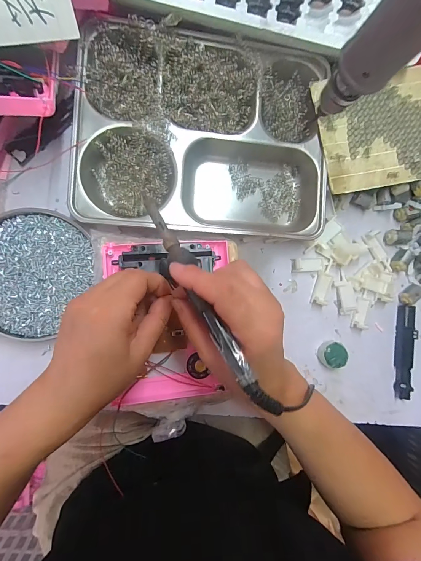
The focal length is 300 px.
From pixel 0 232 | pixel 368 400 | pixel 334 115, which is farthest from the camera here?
pixel 368 400

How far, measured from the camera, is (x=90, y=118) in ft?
1.042

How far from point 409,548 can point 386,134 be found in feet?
1.370

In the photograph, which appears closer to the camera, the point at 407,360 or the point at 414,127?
the point at 414,127

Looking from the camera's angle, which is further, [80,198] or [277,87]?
[277,87]

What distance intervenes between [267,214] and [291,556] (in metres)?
0.419

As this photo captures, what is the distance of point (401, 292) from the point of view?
0.403m

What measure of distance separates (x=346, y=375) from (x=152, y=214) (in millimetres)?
314

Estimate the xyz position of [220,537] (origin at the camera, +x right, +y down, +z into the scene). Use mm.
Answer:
(13, 319, 372)

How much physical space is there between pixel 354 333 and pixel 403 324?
69 millimetres

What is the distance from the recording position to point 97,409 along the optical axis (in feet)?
0.744

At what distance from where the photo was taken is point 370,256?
395 millimetres

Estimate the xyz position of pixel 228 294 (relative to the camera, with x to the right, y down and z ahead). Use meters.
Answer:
(0.013, 0.010, 0.209)

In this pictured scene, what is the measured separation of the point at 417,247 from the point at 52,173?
0.460 meters

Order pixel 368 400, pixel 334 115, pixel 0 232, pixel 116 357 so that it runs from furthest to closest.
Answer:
pixel 368 400, pixel 334 115, pixel 0 232, pixel 116 357

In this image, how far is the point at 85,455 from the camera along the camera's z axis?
39.3cm

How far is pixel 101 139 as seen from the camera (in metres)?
0.320

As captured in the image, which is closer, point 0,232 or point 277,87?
point 0,232

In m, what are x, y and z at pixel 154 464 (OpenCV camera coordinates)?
(-0.072, 0.237, 0.386)

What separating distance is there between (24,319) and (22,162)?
17.5 cm

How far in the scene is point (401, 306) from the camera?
395mm

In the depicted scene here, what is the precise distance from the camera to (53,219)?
0.320 meters

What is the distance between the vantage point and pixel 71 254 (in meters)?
0.321
